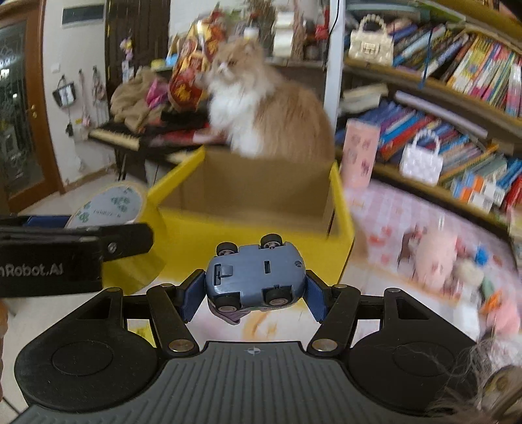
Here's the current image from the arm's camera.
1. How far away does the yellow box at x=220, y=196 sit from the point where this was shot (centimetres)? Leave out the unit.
46.4
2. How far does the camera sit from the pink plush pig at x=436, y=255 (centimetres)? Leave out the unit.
29.2
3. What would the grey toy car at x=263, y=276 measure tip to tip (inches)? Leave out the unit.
2.0
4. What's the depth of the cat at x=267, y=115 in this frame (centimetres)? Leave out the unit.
50.5
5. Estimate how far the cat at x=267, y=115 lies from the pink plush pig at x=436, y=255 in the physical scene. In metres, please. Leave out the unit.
0.432
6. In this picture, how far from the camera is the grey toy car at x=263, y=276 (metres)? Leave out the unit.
0.120
